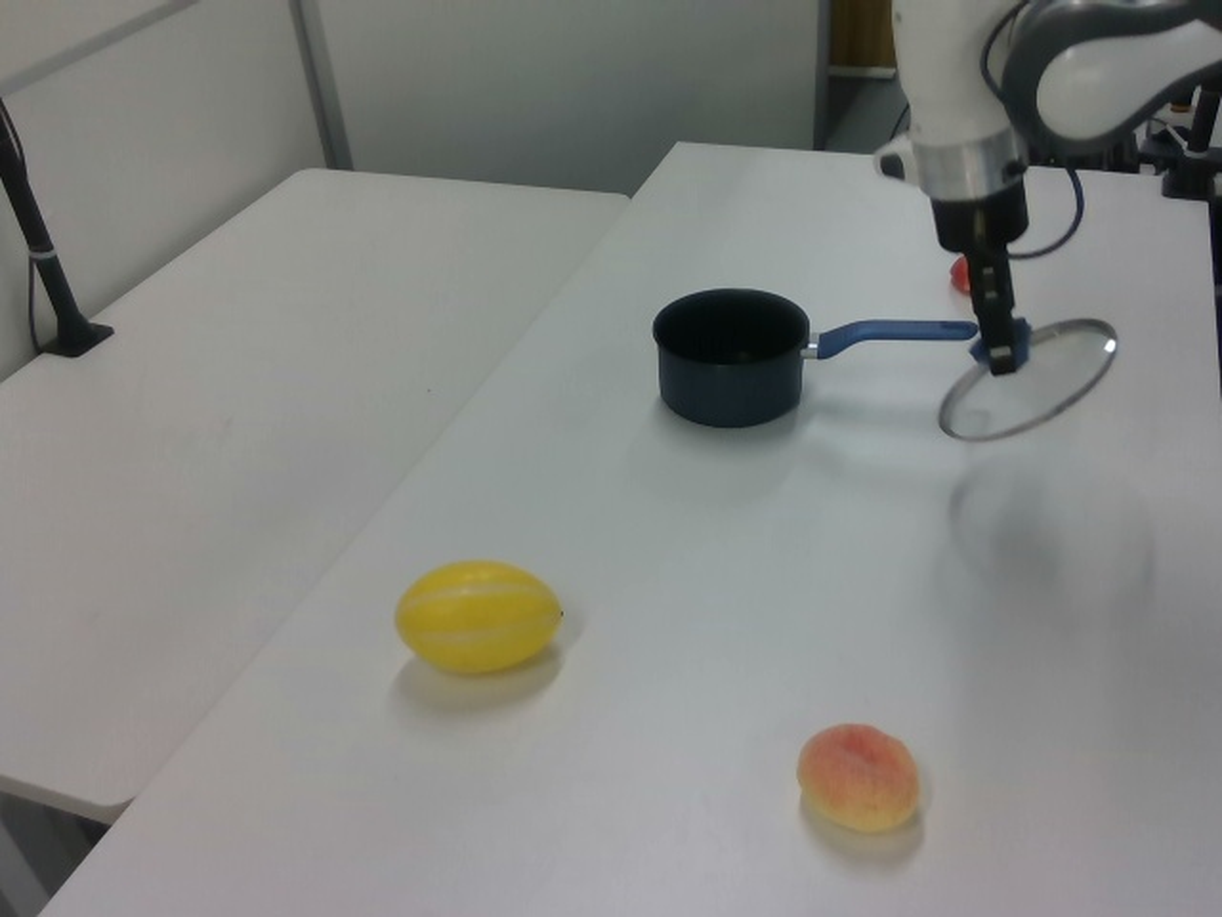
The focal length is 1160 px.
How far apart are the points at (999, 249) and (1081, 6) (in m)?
0.222
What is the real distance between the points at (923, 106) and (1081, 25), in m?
0.154
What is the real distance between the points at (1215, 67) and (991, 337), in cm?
28.3
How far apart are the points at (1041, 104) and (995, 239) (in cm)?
17.9
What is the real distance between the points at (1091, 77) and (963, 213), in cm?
18.9
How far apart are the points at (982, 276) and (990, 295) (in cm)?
2.8
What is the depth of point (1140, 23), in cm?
76.1
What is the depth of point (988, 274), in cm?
97.9
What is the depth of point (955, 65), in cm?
87.3
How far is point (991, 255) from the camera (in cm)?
96.9
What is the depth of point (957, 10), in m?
0.852
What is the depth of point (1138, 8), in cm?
77.2
